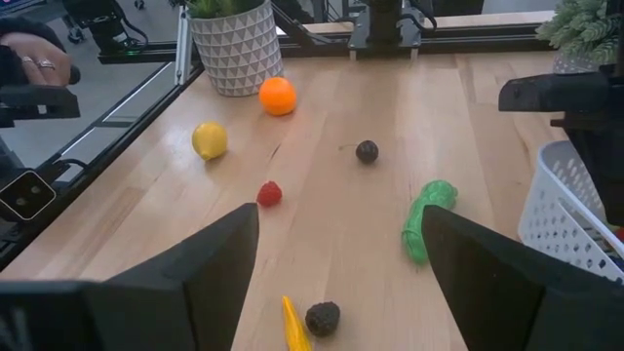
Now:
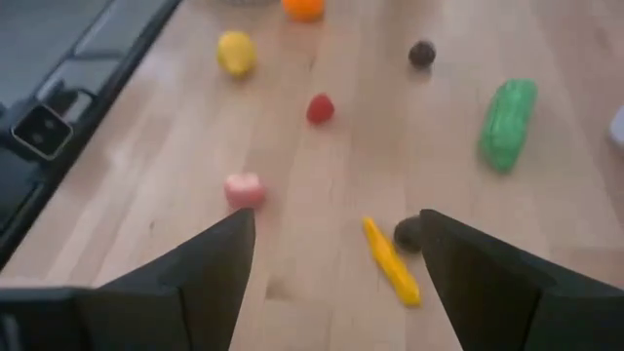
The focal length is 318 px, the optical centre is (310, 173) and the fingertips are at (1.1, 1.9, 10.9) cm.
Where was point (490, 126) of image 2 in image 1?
[408, 222]
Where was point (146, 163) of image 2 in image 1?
[111, 229]
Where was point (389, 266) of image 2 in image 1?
[294, 348]
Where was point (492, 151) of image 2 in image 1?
[409, 244]
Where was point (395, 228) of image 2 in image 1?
[307, 311]
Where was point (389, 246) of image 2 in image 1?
[299, 327]
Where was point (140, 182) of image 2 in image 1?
[102, 245]
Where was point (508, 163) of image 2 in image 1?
[421, 255]
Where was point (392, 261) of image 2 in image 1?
[299, 344]
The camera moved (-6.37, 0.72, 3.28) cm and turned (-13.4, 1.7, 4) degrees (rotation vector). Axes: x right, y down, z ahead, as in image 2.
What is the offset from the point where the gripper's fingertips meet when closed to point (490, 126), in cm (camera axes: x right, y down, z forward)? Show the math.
Same point in image 1: (408, 222)
Lens distortion: small
Without the rotation = (408, 222) rotated by (13.4, -1.7, -4) degrees = (398, 141)
Shift in x = 398 - 490 = -92 px
Pixels from centre = 398 - 310 = 88 px
Depth = (focal length · move right - pixels from centre · move ahead) / shift = (318 · (-6.37) - 88 · 3.28) / (-92) = (-2025.66 - 288.64) / (-92) = -2314.3 / (-92) = 25.2 cm
Right of the camera ≈ 14.4 cm
Down from the camera ≈ -3.8 cm
Offset = (right, down, depth) - fingertips = (14.4, -3.8, 25.2) - (1.1, 1.9, 10.9) = (13.3, -5.7, 14.3) cm
Is that point where the fingertips would close? no
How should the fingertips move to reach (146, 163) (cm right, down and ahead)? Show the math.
Same point in image 1: (111, 229)
Lens distortion: small
Without the rotation = (111, 229) rotated by (13.4, -1.7, -4) degrees = (103, 168)
Shift in x = 103 - 146 = -43 px
Pixels from centre = 103 - 310 = -207 px
Depth = (focal length · move right - pixels from centre · move ahead) / shift = (318 · (-6.37) - (-207) · 3.28) / (-43) = (-2025.66 - (-678.96)) / (-43) = -1346.7 / (-43) = 31.3 cm
Right of the camera = (x - centre x) · depth / focal length = (146 - 310) · 31.3 / 318 = -16.1 cm
Down from the camera = (y - centre y) · depth / focal length = (163 - 173) · 31.3 / 318 = -1.0 cm
Offset = (right, down, depth) - fingertips = (-16.1, -1.0, 31.3) - (1.1, 1.9, 10.9) = (-17.2, -2.9, 20.4) cm
Is that point where the fingertips would close? no
